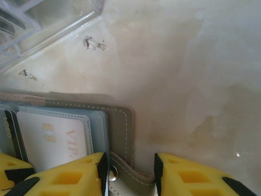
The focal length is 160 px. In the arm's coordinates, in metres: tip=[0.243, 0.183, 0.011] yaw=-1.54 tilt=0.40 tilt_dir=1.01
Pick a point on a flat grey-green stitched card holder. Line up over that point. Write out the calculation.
Flat grey-green stitched card holder: at (122, 126)
Spot straight below the gripper: (133, 157)
Offset right in the image ~ -0.006 m
Offset up in the image ~ 0.018 m
Image right, in the arm's axes = (cos(yaw), sin(yaw)) = (cos(-1.54), sin(-1.54)) = (0.031, -1.000)
Image up, in the arm's axes = (-sin(yaw), cos(yaw)) = (1.000, 0.031)
Move = offset right * image right + offset up * image up = -0.006 * (0.031, -1.000) + 0.018 * (1.000, 0.031) = (0.018, 0.007) m
Target = tip + move = (0.243, 0.183) + (0.018, 0.007) = (0.261, 0.190) m
Length of the move = sqrt(0.018**2 + 0.007**2) = 0.019 m
Lined up to begin with (within 0.02 m)? 0.019 < 0.02, so yes
